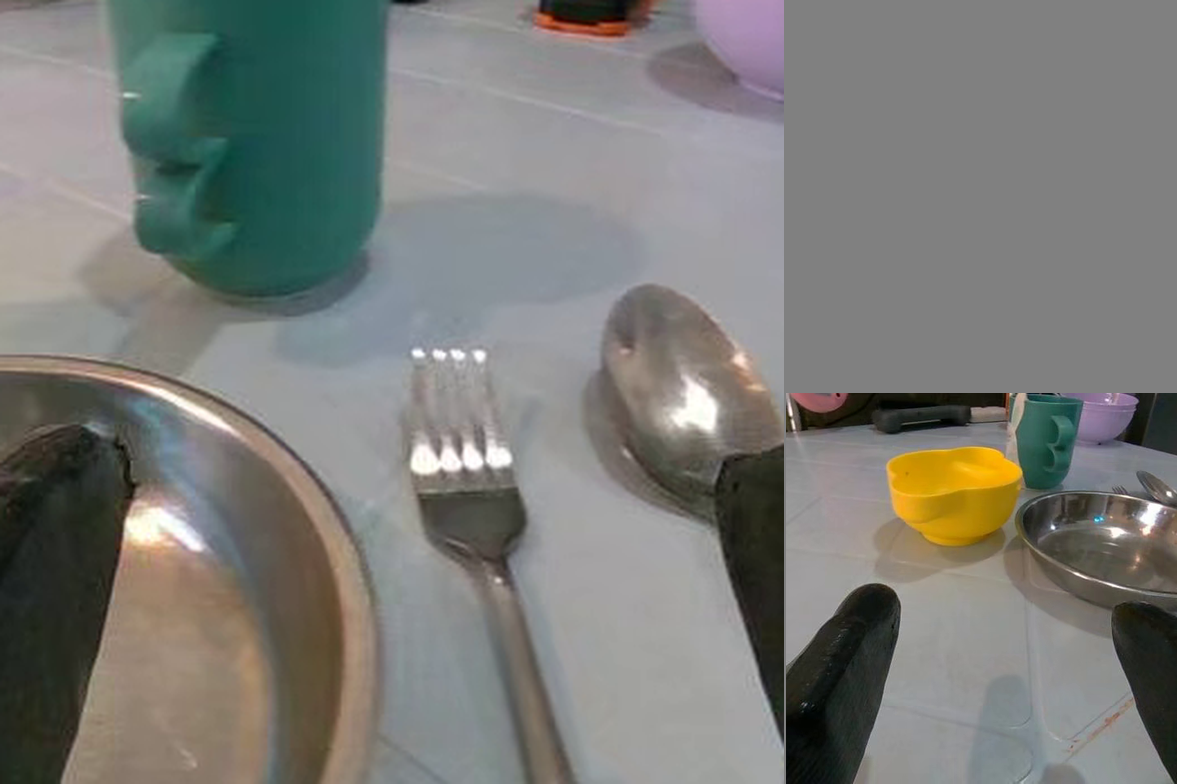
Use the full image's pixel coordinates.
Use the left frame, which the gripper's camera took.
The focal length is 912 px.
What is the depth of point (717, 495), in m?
0.101
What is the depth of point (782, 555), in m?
0.085
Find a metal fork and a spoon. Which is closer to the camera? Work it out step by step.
Metal fork: pixel (488, 563), depth ≈ 19.0 cm
Spoon: pixel (688, 387), depth ≈ 21.4 cm
Compare the depths: 19.0 < 21.4
Closer: metal fork
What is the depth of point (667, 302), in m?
0.233
